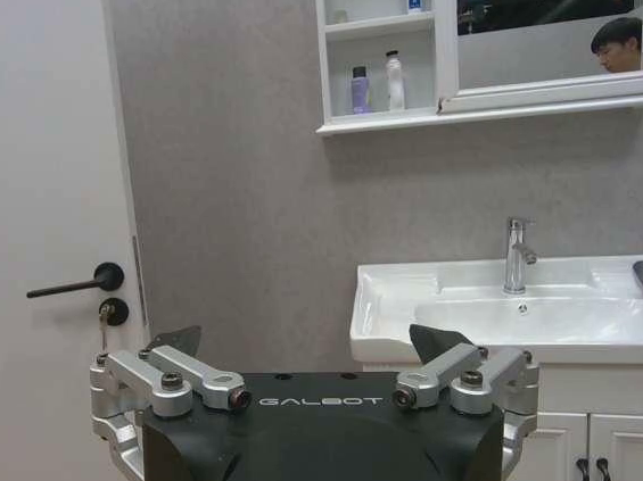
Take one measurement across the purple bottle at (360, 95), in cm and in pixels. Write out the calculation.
True span: about 11.8 cm
Opposite edges: (359, 66), (361, 113)
Span in the image = sqrt((361 - 359)^2 + (113 - 66)^2) = 47 px
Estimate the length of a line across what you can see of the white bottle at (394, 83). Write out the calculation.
True span: about 14.3 cm
Opposite edges: (392, 50), (397, 108)
Span in the image = sqrt((397 - 392)^2 + (108 - 50)^2) = 58 px
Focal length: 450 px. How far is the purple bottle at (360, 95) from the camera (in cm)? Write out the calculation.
Depth = focal length * true span / span in the image = 450 * 11.8 / 47 = 113.0 cm
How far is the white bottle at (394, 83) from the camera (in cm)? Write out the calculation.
Depth = focal length * true span / span in the image = 450 * 14.3 / 58 = 110.9 cm
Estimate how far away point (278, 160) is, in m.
1.26
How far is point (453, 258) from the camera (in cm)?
120.7
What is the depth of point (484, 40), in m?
1.04
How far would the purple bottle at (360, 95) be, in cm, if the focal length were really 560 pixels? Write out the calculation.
Depth = focal length * true span / span in the image = 560 * 11.8 / 47 = 140.6 cm
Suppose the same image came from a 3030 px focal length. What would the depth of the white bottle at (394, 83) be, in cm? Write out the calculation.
Depth = focal length * true span / span in the image = 3030 * 14.3 / 58 = 747.1 cm
